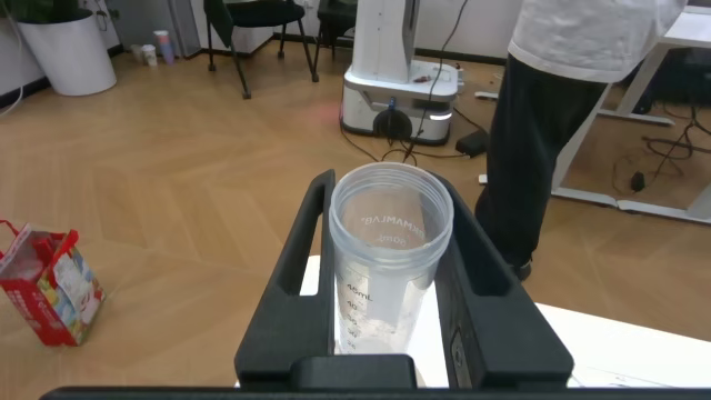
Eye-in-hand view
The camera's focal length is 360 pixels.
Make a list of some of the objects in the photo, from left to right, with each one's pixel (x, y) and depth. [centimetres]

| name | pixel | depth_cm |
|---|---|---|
| white plant pot | [73, 57] | 203.1 |
| white robot base | [430, 117] | 177.4 |
| black power adapter | [474, 143] | 181.1 |
| white desk | [606, 352] | 31.0 |

